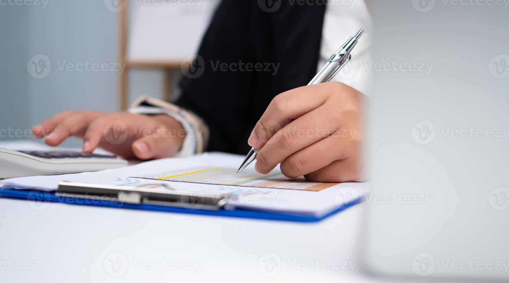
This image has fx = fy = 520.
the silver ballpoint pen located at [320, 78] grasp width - 11 mm
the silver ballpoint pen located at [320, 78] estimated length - 153 mm
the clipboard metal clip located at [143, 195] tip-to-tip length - 104 mm
